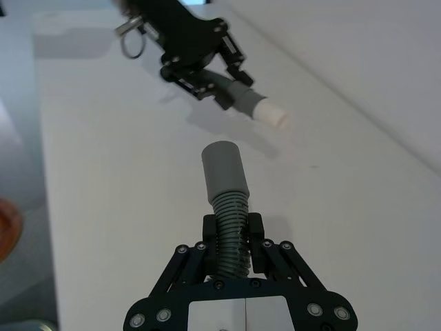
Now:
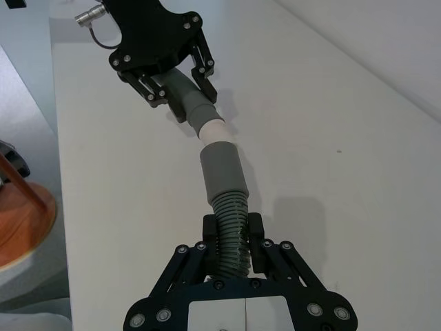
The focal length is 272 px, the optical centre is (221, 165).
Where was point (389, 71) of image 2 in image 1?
[356, 97]
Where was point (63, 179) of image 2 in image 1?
[50, 187]
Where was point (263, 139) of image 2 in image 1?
[246, 154]
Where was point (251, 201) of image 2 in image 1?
hidden
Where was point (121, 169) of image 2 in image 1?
[110, 178]
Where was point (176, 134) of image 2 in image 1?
[163, 147]
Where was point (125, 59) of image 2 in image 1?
moved
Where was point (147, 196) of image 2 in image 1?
[136, 205]
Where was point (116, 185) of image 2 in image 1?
[104, 194]
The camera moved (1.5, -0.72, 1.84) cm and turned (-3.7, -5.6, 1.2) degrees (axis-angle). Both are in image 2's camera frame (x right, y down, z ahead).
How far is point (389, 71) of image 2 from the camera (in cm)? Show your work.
In image 1: (356, 97)
Lens distortion: small
Corrected for the turn = (356, 97) rotated by (3.7, 5.6, -1.2) degrees = (392, 70)
Disparity in x = 392 - 389 = 3 px, too small to triangulate
Estimated depth ~ 43.7 cm
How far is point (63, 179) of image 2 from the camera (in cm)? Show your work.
In image 1: (50, 187)
Lens distortion: small
Corrected for the turn = (50, 187) rotated by (3.7, 5.6, -1.2) degrees = (86, 172)
Disparity in x = 86 - 63 = 23 px
Pixels from centre = 86 - 221 = -135 px
Depth = (focal length * move right - pixels from centre * move ahead) / disparity = (272 * 1.5 - (-135) * 1.84) / 23 = (408 - (-248.4)) / 23 = 656.4 / 23 = 28.5 cm
